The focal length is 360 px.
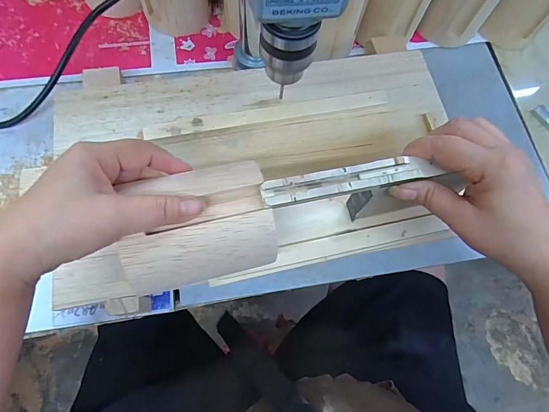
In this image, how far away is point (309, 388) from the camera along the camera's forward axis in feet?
1.056

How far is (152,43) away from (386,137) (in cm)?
28.9

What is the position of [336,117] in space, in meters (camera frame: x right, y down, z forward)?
(0.063, -0.090, 0.366)

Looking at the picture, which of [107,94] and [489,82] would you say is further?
[489,82]

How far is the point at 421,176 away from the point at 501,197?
50 mm

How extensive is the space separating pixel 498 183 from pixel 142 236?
0.220 meters

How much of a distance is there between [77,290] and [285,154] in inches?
8.54

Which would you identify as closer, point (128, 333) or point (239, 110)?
point (239, 110)

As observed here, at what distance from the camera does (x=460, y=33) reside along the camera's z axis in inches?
16.75

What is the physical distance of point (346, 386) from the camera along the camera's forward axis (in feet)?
1.110

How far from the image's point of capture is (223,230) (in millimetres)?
230

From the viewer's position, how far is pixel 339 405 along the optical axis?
299mm

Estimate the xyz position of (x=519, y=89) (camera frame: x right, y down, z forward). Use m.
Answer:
(0.290, -0.137, 0.425)

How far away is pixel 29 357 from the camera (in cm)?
90.3

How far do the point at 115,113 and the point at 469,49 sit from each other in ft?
1.382

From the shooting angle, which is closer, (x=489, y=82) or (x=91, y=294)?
(x=91, y=294)

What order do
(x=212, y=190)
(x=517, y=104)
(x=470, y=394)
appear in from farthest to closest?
(x=470, y=394) > (x=517, y=104) > (x=212, y=190)

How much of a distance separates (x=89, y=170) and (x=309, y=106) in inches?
8.85

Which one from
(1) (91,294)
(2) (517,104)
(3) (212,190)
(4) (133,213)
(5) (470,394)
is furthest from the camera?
(5) (470,394)

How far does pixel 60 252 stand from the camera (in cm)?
19.2

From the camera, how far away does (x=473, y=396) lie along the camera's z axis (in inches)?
37.35

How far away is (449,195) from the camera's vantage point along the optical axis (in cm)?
24.4

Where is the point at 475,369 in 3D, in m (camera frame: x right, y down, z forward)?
(0.542, 0.440, 0.968)
